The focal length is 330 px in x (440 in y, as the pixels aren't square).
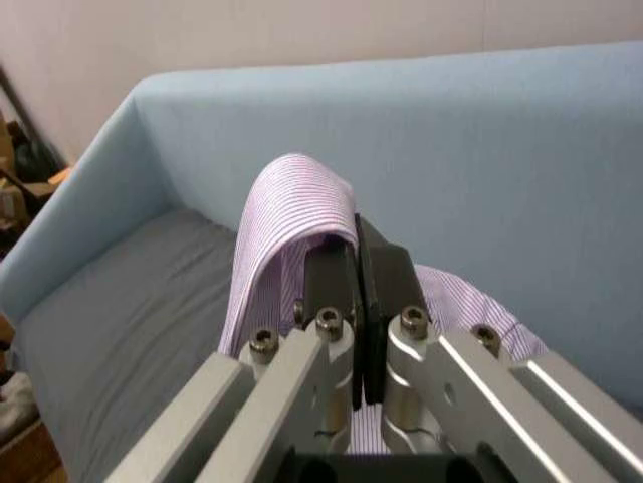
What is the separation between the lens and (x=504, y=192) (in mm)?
523

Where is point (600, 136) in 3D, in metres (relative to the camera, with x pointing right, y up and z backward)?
(0.367, 0.104, -0.420)

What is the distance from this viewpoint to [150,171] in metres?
1.286

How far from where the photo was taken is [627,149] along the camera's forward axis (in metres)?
0.407

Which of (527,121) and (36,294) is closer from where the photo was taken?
(527,121)

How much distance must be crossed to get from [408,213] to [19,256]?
1.165 meters

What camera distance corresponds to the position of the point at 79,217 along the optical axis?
110.3 cm

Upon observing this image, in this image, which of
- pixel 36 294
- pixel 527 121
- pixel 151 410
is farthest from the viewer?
pixel 36 294

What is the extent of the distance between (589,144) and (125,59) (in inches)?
62.66

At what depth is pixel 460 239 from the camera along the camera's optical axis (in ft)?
2.002

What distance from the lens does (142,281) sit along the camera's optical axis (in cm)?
99.4

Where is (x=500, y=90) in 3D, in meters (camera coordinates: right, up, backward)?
(0.275, 0.173, -0.489)

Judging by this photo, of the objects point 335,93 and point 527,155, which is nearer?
point 527,155

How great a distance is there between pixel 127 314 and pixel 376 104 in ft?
2.519

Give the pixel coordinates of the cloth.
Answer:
[286,215]

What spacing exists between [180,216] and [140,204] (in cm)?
16.2

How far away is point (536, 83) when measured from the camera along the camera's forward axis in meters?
0.464

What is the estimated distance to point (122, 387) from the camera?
0.701 meters
